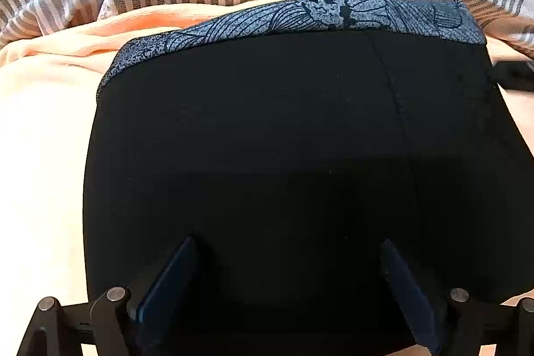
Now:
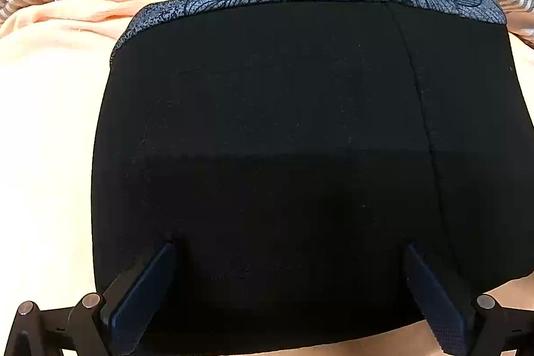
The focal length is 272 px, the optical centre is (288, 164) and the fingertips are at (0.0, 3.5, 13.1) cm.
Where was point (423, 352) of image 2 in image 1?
out of view
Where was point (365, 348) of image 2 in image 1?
out of view
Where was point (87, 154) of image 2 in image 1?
[78, 178]
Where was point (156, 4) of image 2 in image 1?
[139, 39]
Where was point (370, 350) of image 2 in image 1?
out of view
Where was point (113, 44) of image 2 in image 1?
[99, 80]
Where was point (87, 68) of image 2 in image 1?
[75, 101]
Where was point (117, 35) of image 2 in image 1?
[103, 70]
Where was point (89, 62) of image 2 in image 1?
[77, 96]
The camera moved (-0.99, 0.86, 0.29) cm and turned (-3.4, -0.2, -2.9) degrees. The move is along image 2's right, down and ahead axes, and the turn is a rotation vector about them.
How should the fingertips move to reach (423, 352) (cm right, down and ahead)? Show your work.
Match in image 1: out of view, so can't triangulate
Depth by eye: about 14.7 cm
Right of the camera: about 10.1 cm
Down from the camera: about 14.0 cm
Offset = (right, down, depth) - fingertips = (10.1, 14.0, 14.7) - (0.0, 3.5, 13.1) = (10.1, 10.5, 1.6) cm
Between the fingers? no
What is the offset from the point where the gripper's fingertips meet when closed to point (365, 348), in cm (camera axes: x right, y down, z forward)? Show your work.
Match in image 1: out of view, so can't triangulate
Depth by eye: about 14.9 cm
Right of the camera: about 5.3 cm
Down from the camera: about 12.6 cm
Offset = (right, down, depth) - fingertips = (5.3, 12.6, 14.9) - (0.0, 3.5, 13.1) = (5.3, 9.1, 1.8) cm
Between the fingers? no
